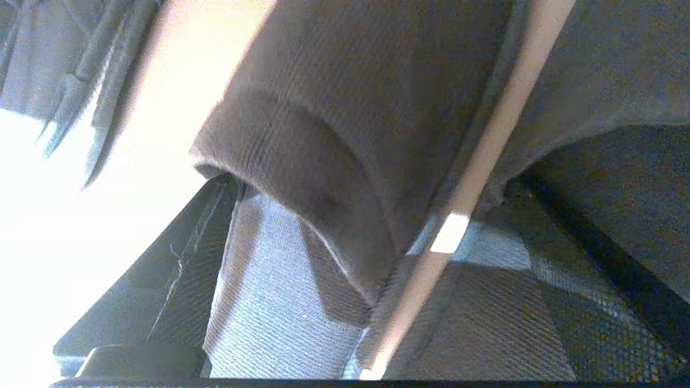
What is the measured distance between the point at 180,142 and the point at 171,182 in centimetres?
2.2

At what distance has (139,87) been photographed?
0.20 m

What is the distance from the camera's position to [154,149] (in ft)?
0.63

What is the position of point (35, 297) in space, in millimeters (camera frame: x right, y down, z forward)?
(-298, 97, 329)

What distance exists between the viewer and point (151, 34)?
0.646ft

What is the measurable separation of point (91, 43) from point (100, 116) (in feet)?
0.14

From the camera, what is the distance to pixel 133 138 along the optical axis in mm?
199

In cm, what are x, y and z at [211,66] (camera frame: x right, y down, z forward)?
(-7.0, -6.7, 17.7)

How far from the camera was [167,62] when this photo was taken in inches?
7.49

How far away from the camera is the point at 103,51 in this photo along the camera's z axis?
0.20m

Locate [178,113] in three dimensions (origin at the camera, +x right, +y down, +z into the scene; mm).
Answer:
(-90, -44, 185)

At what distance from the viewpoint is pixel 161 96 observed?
0.627 feet

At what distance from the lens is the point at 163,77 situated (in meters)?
0.19

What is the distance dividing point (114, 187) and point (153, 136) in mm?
44

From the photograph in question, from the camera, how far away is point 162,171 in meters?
0.19
